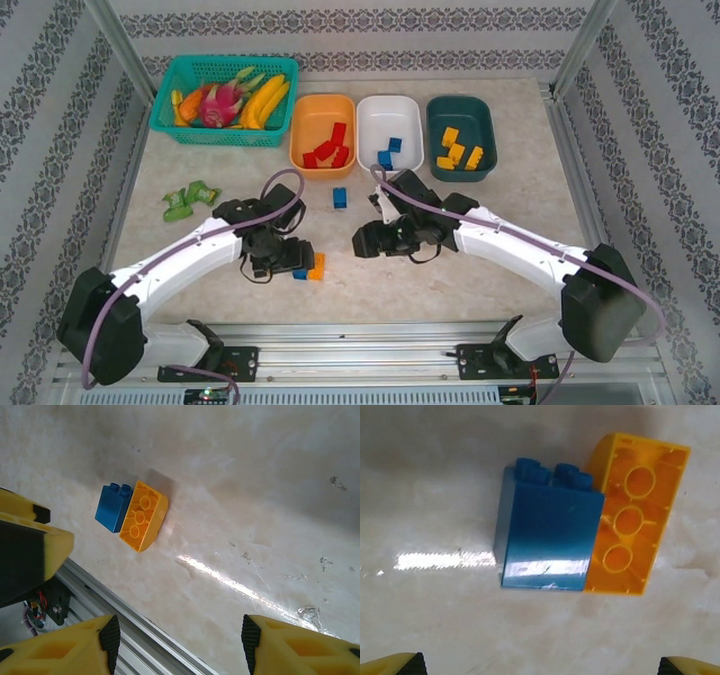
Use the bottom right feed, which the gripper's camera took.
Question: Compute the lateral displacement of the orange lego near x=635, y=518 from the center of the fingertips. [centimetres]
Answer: 3.7 cm right

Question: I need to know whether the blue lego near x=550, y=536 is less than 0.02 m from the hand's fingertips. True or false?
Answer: false

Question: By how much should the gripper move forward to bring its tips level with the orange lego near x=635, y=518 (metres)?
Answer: 0.061 m

